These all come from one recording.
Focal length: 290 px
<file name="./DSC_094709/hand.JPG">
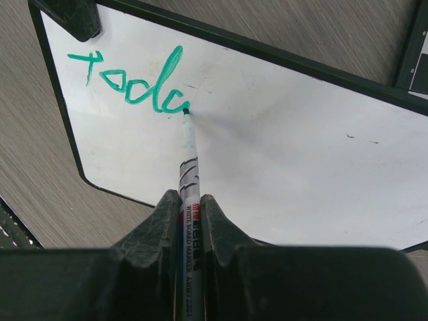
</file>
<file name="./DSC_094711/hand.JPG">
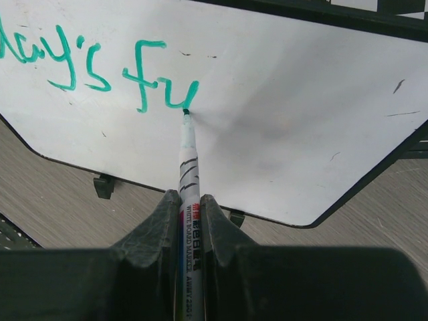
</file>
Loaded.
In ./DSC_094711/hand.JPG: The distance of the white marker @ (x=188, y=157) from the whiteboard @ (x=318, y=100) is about 6.9 cm.
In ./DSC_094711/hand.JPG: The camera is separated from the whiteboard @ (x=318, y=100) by 14.5 cm.
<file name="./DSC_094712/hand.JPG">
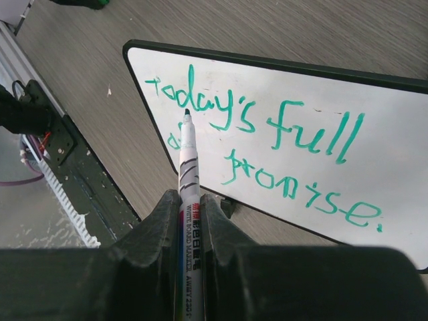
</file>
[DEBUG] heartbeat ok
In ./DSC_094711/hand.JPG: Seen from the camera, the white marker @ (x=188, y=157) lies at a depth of 14.4 cm.
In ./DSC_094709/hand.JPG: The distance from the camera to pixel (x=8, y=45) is 28.9 cm.
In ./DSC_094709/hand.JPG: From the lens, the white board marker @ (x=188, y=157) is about 14.4 cm away.
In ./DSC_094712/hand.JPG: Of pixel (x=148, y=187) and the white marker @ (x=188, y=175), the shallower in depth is the white marker @ (x=188, y=175).
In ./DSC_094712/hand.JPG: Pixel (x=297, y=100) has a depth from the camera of 20.3 cm.
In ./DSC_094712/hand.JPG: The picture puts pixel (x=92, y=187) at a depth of 51.4 cm.
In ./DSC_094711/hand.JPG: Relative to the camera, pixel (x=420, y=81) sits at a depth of 12.3 cm.
